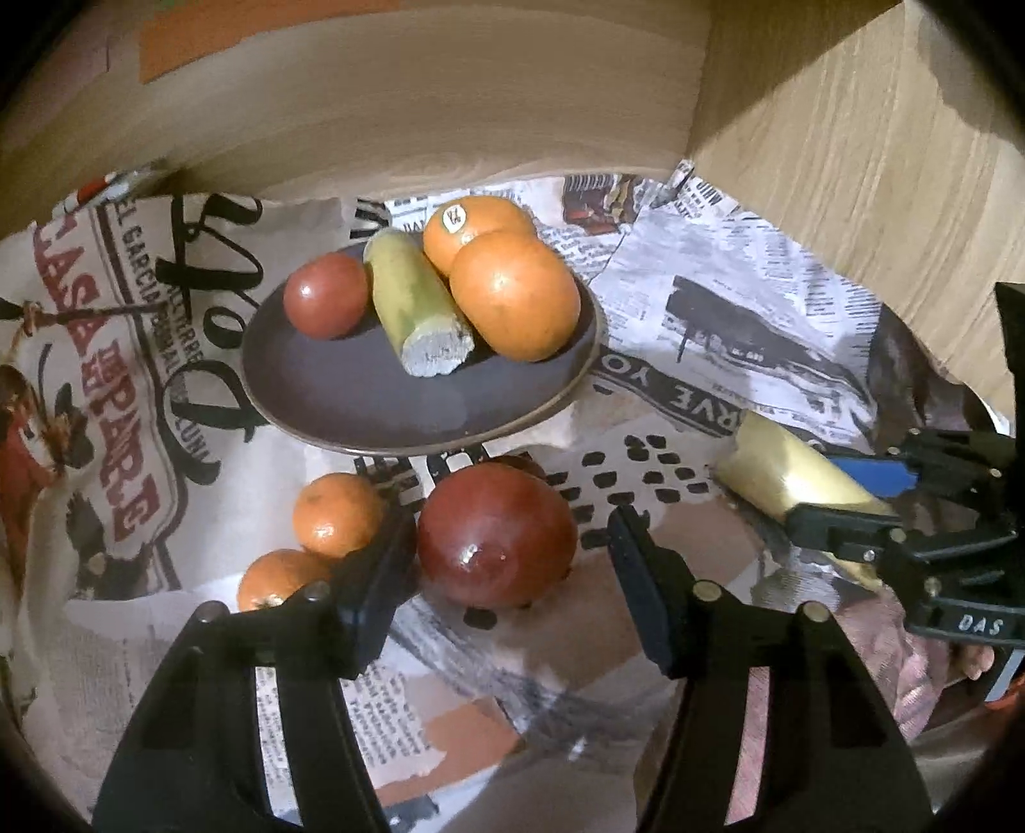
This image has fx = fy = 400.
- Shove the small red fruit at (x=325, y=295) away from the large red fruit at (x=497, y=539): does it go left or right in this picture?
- left
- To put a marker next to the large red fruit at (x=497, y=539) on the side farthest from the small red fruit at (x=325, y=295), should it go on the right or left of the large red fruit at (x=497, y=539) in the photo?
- right
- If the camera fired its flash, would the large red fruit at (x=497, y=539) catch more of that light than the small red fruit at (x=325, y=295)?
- yes
